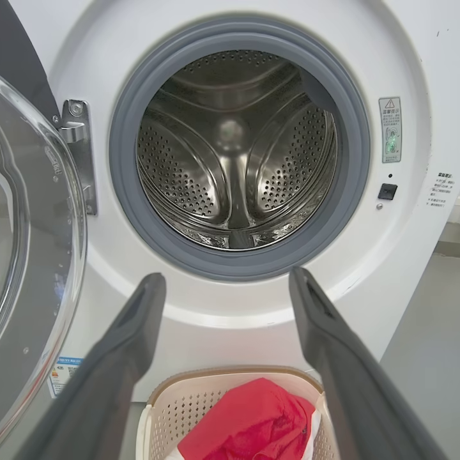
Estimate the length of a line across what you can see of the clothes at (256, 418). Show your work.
Real size ~ 15.2 cm
Endpoints: (202, 418), (312, 418)
Apparent size = 312 - 202 = 110 px
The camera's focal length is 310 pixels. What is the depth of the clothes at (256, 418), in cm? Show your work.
Distance from the camera = focal length * real size / apparent size = 310 * 15.2 / 110 = 42.8 cm
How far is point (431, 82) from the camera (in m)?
0.332
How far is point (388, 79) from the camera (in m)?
0.344
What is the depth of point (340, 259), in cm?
44.7
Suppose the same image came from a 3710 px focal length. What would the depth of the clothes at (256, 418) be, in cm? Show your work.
Distance from the camera = focal length * real size / apparent size = 3710 * 15.2 / 110 = 512.7 cm
